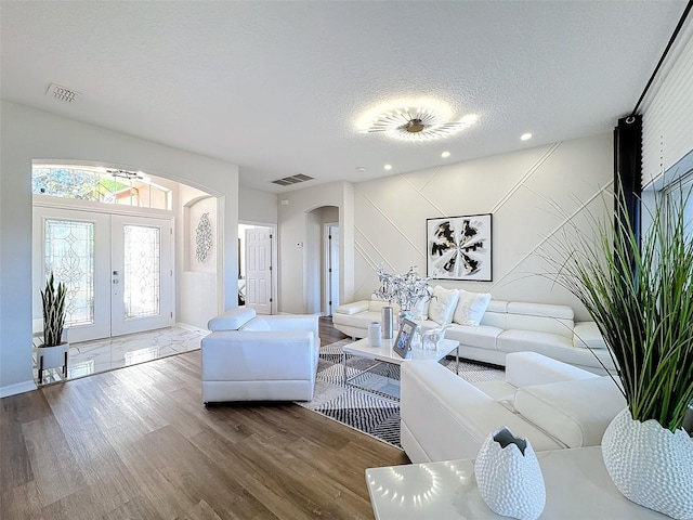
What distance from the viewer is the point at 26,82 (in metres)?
2.46

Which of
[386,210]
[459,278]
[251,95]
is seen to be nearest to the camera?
[251,95]

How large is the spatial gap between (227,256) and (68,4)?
3.17 m

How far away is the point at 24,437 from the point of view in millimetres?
2127

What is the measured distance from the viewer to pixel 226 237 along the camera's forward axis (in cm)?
451

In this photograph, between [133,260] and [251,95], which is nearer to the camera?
[251,95]

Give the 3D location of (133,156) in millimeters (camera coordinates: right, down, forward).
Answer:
(-2550, -1239, 3539)

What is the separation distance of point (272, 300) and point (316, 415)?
455cm

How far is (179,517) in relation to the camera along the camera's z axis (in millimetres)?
1478

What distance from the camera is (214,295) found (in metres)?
4.90

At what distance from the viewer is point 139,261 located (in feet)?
16.7

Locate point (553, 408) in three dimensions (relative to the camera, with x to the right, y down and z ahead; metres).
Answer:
(0.76, 0.54, 1.08)

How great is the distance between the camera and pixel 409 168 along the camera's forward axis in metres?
4.94

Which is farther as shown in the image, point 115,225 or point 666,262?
point 115,225

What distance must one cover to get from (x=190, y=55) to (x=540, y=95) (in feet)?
9.66

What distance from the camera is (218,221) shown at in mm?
4551

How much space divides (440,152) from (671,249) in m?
3.79

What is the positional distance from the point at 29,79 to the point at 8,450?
280 cm

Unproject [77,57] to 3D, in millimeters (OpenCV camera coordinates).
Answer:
(-1956, -1468, 2146)

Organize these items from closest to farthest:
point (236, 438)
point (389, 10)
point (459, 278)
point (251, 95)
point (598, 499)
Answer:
1. point (598, 499)
2. point (389, 10)
3. point (236, 438)
4. point (251, 95)
5. point (459, 278)

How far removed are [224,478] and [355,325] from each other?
2.88 metres

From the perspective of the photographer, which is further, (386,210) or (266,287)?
(266,287)

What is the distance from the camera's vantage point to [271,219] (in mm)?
6598
